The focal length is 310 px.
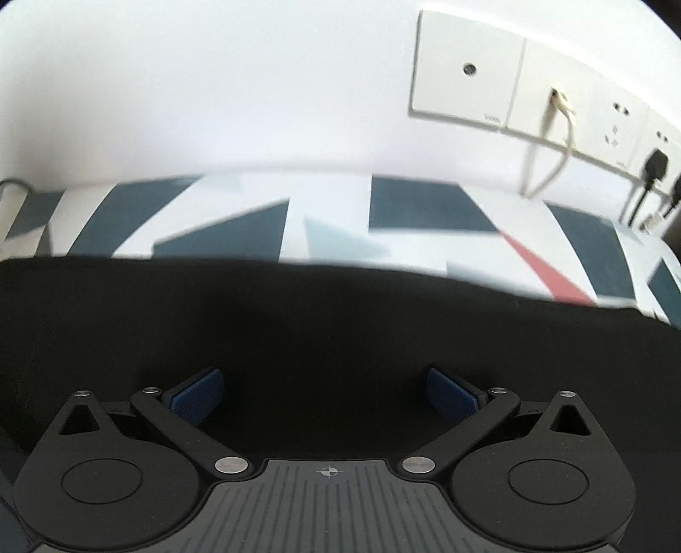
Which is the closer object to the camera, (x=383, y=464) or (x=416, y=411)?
(x=383, y=464)

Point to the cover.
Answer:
(426, 209)

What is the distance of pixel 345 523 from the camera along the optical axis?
4.0cm

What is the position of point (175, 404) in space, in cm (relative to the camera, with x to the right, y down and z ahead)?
(-4.5, 3.4, 8.3)

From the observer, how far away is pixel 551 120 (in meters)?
0.192

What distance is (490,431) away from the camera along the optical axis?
0.063 meters

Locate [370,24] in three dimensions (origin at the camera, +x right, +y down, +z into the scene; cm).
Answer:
(3.3, -19.7, 16.6)

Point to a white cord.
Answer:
(571, 135)

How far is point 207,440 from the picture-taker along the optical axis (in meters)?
0.062

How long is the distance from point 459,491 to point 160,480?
0.054 meters

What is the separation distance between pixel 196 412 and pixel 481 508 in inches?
3.53

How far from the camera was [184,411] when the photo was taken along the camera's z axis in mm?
87

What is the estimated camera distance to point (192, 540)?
33mm

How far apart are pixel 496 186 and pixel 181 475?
31.6 cm

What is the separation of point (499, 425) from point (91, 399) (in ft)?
0.367

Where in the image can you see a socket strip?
[511, 85]

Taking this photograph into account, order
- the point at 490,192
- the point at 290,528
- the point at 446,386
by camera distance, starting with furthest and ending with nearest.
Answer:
the point at 490,192 > the point at 446,386 > the point at 290,528

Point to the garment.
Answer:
[341,319]

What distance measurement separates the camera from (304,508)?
43 millimetres

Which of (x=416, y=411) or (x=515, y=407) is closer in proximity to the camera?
(x=515, y=407)

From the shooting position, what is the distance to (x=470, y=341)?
137mm
